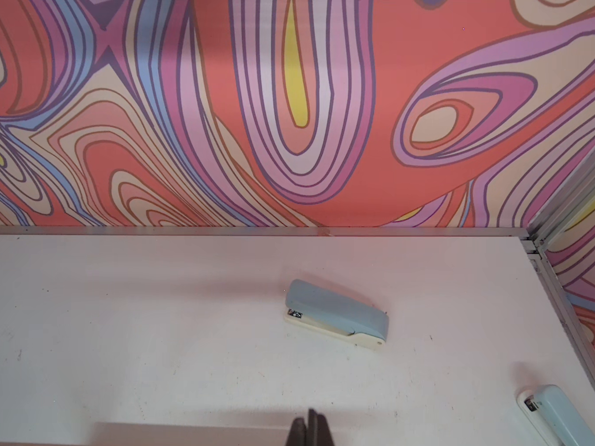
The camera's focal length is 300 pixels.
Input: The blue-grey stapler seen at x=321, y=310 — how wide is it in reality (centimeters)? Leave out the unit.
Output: 6.2
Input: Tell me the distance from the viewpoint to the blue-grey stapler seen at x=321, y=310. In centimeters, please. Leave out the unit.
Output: 40.1
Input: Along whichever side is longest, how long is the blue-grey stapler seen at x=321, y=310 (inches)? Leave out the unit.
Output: 5.7
